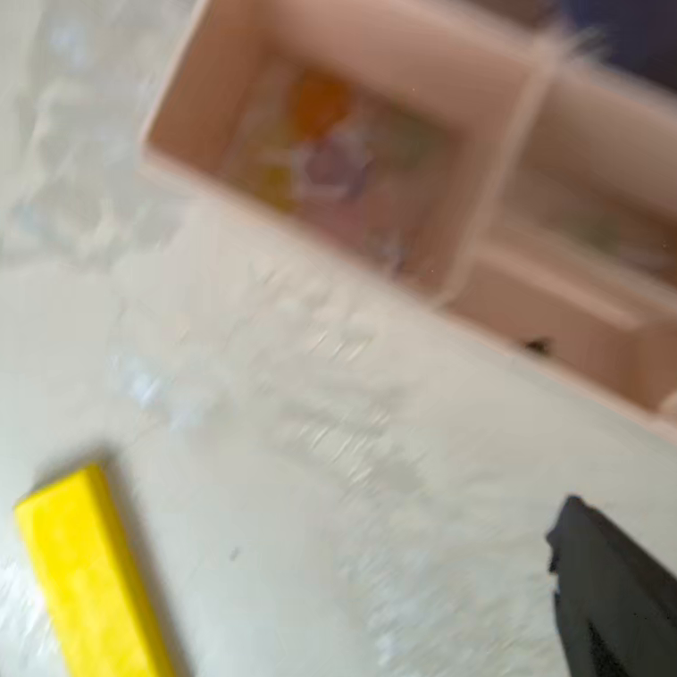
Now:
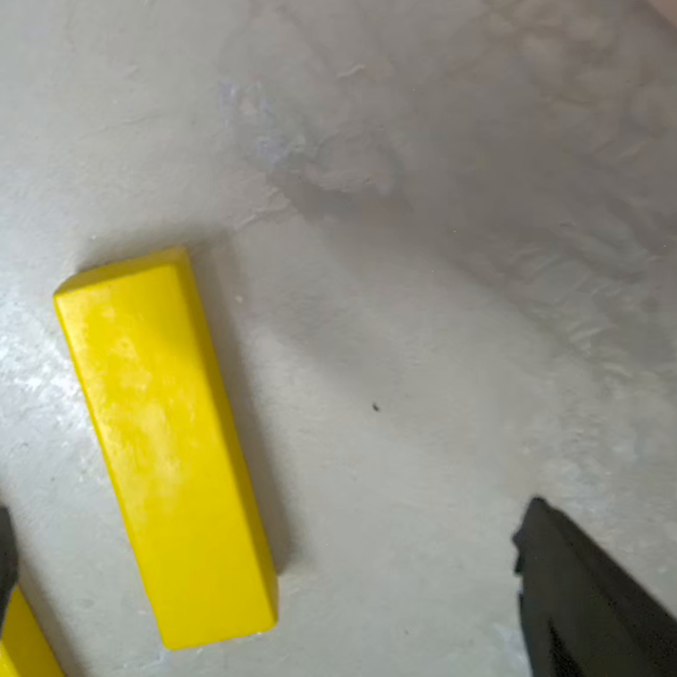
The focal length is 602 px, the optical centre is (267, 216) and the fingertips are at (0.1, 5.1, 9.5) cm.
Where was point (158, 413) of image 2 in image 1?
[82, 578]
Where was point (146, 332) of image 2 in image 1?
[71, 521]
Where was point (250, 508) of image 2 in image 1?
[152, 643]
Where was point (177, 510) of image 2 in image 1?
[101, 650]
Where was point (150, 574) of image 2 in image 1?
out of view
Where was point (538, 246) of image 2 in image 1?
[314, 422]
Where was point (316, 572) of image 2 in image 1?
out of view
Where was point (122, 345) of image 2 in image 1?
[56, 532]
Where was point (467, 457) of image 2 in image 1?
[304, 583]
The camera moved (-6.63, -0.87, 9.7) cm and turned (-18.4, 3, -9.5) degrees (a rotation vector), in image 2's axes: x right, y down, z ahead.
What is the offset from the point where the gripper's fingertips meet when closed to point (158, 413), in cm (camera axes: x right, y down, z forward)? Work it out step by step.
Same point in image 1: (82, 578)
Lens distortion: small
Without the rotation = (82, 578) rotated by (18.4, -3, 9.5) degrees = (34, 323)
Disparity in x = 34 - 158 = -124 px
Pixels from centre = 34 - 267 = -233 px
Depth = (focal length * move right - pixels from centre * move ahead) / disparity = (602 * (-6.63) - (-233) * 9.7) / (-124) = (-3991.26 - (-2260.1)) / (-124) = -1731.16 / (-124) = 14.0 cm
Right of the camera ~ -2.5 cm
Down from the camera ~ 4.3 cm
Offset = (right, down, depth) - fingertips = (-2.5, 4.3, 14.0) - (0.1, 5.1, 9.5) = (-2.6, -0.8, 4.5) cm
Would closing now pinch that exact spot? no
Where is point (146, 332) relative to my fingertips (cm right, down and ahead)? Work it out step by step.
Same point in image 1: (71, 521)
Lens distortion: small
Without the rotation = (71, 521) rotated by (18.4, -3, 9.5) degrees = (26, 275)
Disparity in x = 26 - 146 = -120 px
Pixels from centre = 26 - 267 = -241 px
Depth = (focal length * move right - pixels from centre * move ahead) / disparity = (602 * (-6.63) - (-241) * 9.7) / (-120) = (-3991.26 - (-2337.7)) / (-120) = -1653.56 / (-120) = 13.8 cm
Right of the camera ~ -2.8 cm
Down from the camera ~ 2.5 cm
Offset = (right, down, depth) - fingertips = (-2.8, 2.5, 13.8) - (0.1, 5.1, 9.5) = (-2.9, -2.6, 4.3) cm
Would closing now pinch that exact spot? no
